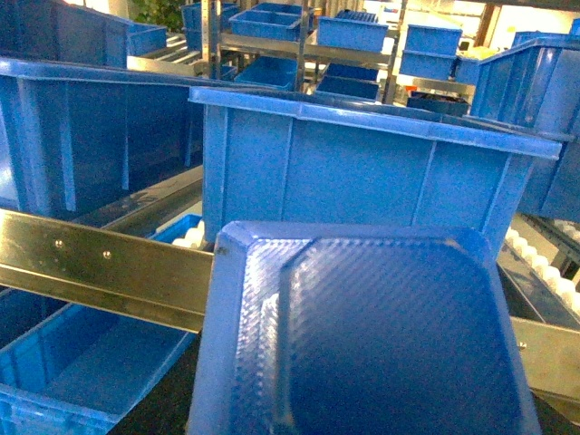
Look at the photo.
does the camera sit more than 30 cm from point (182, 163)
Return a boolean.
True
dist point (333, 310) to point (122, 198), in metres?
Looks like 0.470 m.
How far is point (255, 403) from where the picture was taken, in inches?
2.5 in from the camera.
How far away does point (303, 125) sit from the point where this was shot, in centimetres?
About 35.0 cm from the camera.
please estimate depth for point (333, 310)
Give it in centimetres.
The camera is 7.2 cm from point (333, 310).
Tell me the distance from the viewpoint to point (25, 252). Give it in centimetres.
Maybe 37.2 cm.
